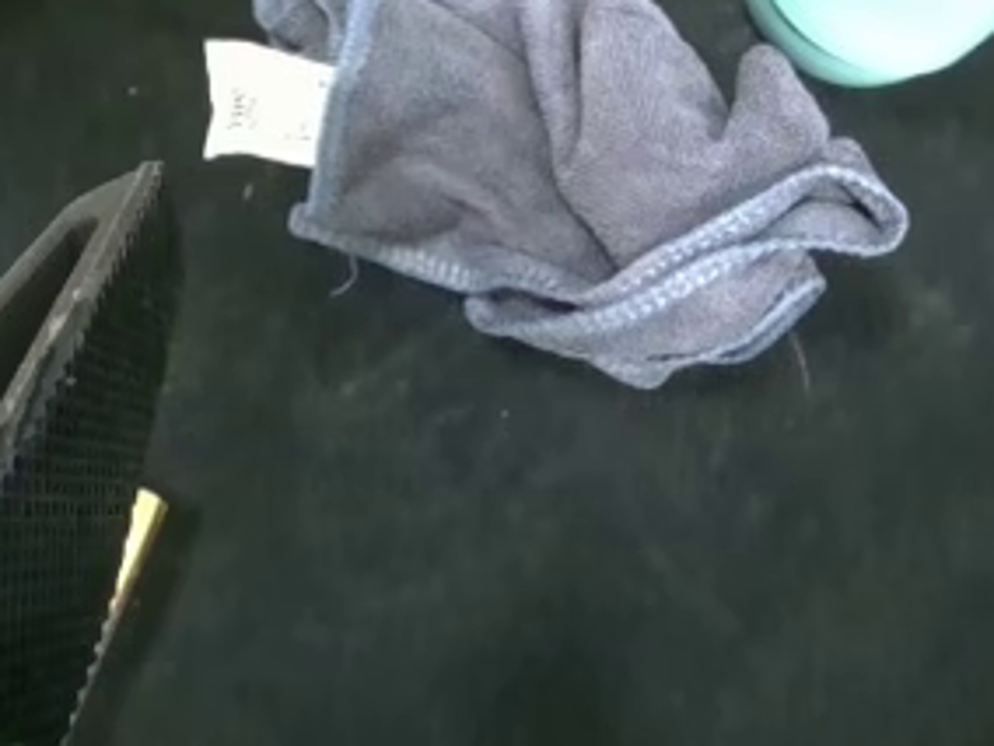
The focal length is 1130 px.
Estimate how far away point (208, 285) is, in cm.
26.8
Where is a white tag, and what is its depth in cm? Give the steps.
Location: (267, 85)
Edges: (212, 97), (324, 110)
Span in pixels = √((324 - 212)² + (110 - 97)²) = 113 px
Physical span ≈ 2.3 cm
Distance = focal length × physical span / span in pixels = 1130 × 2.3 / 113 = 23.0 cm
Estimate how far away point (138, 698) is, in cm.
23.6
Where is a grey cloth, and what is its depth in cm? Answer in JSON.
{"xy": [547, 176], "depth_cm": 25.4}
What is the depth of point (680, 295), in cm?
24.2
